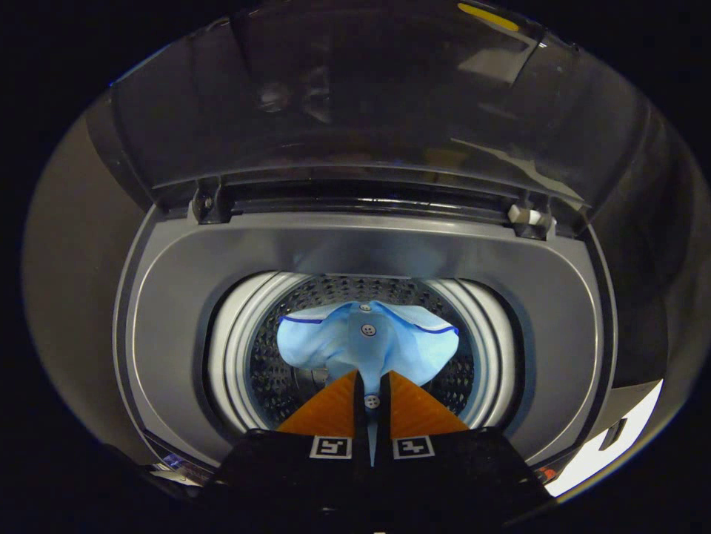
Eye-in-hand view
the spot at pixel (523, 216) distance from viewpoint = 8.7 cm
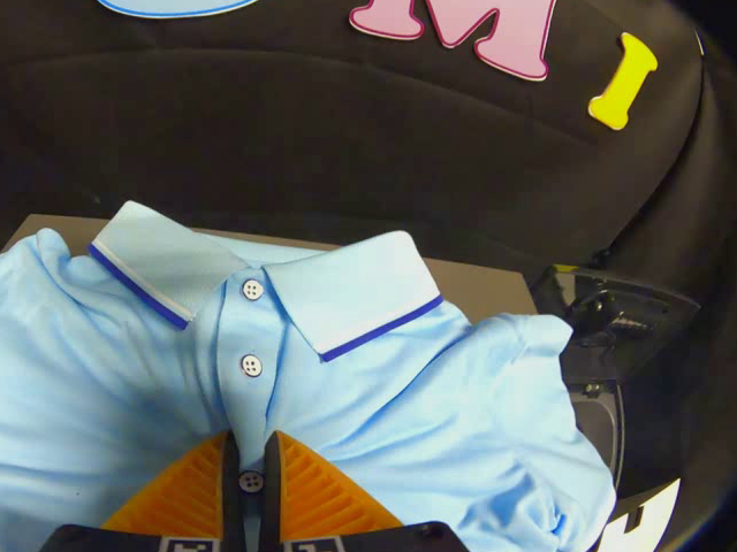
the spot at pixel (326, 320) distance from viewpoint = 18.3 cm
